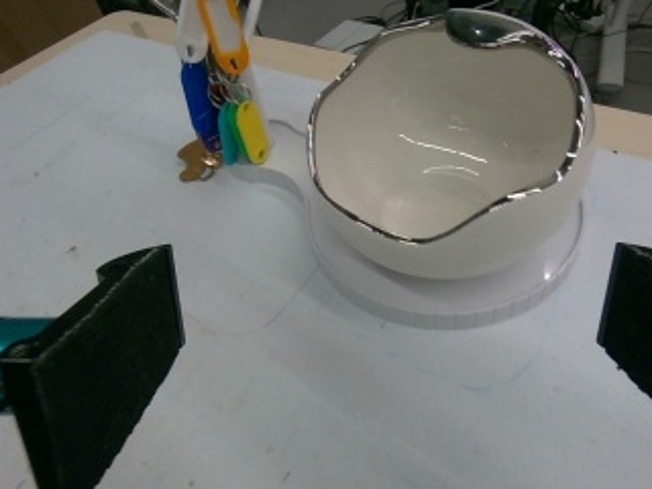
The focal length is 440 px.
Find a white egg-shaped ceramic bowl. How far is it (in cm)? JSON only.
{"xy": [451, 121], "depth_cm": 25.6}
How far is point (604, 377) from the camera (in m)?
0.208
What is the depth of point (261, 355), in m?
0.238
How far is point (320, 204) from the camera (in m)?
0.215
